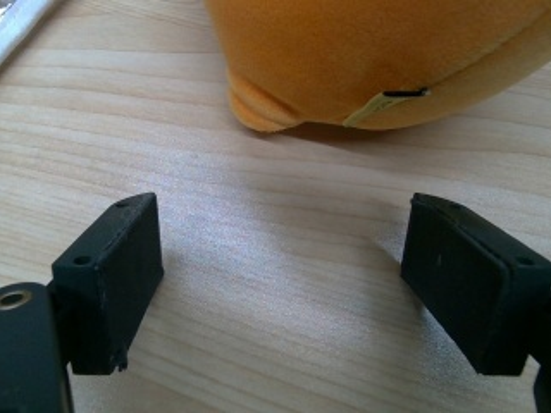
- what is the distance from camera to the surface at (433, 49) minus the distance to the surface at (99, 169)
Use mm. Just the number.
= -46
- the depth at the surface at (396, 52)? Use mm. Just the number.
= 75
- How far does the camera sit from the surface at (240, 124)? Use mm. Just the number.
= 130
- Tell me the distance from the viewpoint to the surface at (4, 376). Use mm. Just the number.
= 44
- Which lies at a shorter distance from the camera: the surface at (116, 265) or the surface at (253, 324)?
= surface at (116, 265)
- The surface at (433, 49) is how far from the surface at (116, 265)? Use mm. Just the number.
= 71
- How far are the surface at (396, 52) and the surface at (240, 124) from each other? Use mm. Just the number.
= 66
